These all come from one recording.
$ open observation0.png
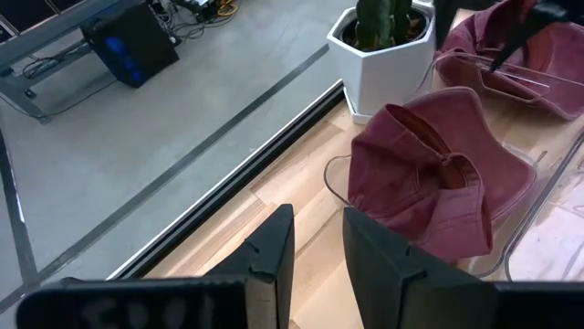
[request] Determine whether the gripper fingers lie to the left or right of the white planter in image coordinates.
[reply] left
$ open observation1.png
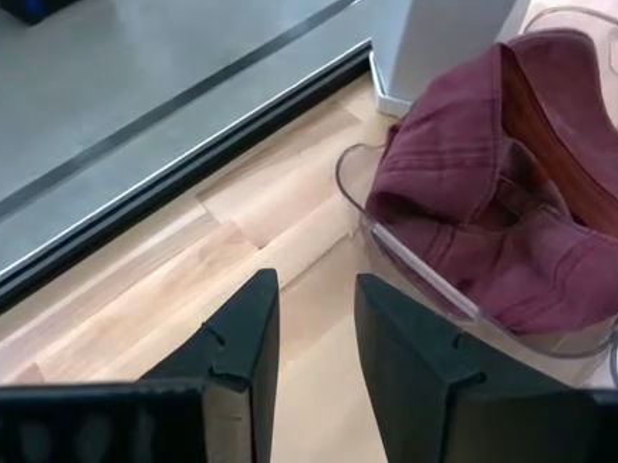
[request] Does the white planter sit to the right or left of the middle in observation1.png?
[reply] right
